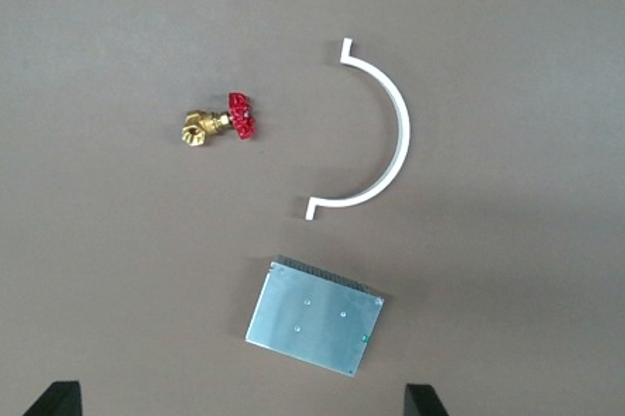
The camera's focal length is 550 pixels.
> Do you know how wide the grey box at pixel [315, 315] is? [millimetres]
128mm
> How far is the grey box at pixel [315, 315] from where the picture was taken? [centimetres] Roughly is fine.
60cm
